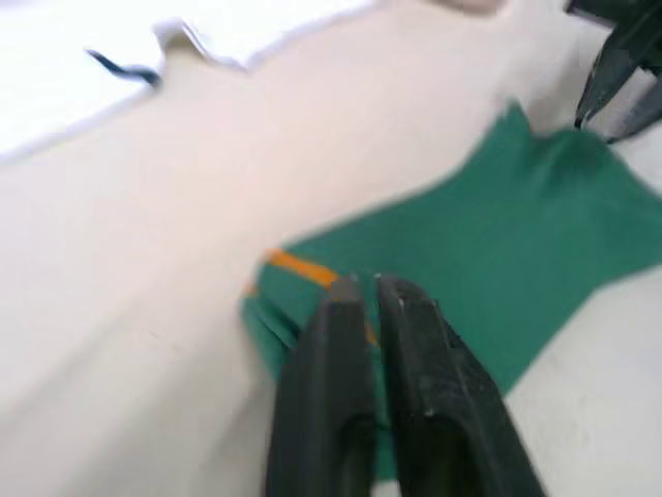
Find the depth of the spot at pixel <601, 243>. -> Close to 173 millimeters.
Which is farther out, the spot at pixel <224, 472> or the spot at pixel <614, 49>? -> The spot at pixel <614, 49> is deeper.
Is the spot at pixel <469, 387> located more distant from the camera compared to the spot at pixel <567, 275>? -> no
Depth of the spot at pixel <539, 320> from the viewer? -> 146 millimeters or so.
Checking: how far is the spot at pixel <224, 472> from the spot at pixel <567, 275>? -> I get 140 millimeters.
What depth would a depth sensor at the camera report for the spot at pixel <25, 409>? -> I'd say 119 millimeters.
